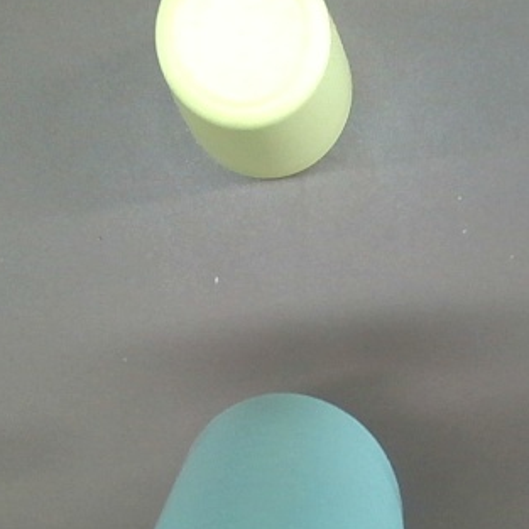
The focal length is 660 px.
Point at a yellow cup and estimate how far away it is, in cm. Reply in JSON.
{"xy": [254, 63], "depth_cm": 20.7}
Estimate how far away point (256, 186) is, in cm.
29.6
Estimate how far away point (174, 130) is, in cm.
29.2
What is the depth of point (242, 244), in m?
0.30
